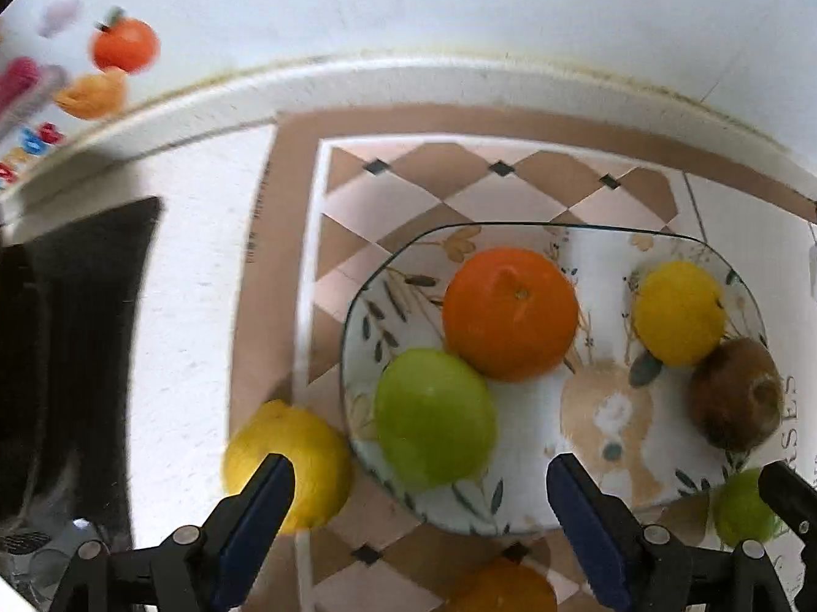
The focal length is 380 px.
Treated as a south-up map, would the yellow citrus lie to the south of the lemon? yes
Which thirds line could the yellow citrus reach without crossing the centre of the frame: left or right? right
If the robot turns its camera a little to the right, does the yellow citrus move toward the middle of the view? yes
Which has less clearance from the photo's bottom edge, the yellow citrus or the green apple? the green apple
